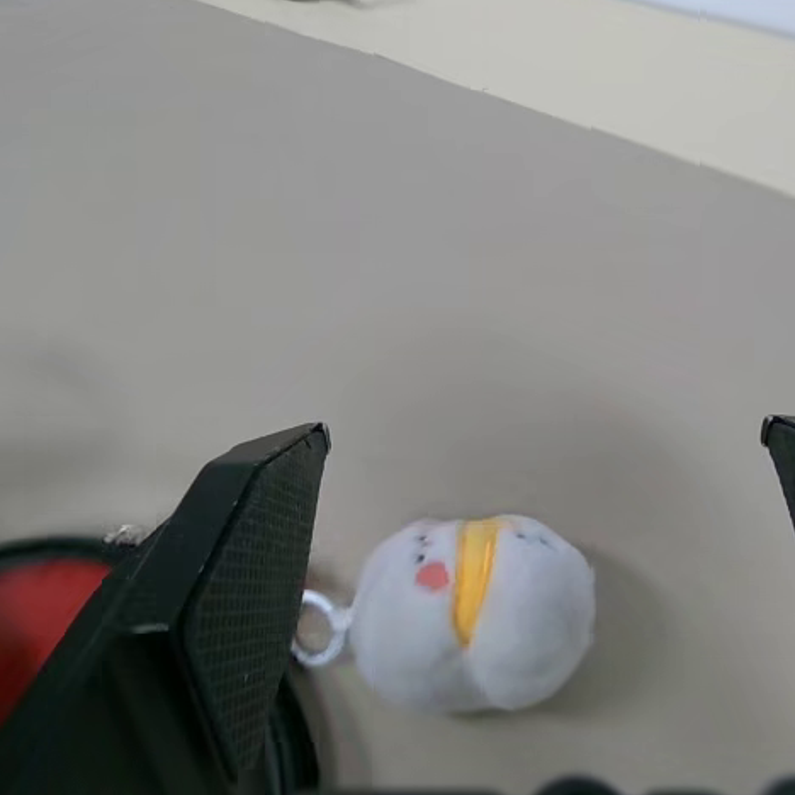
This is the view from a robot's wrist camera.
- Check the length of the small white ball keychain. A rough figure will do. Don't use digits.
- Eight centimetres
- With the gripper opened to 2 centimetres, will the small white ball keychain fit between the fingers?
- No
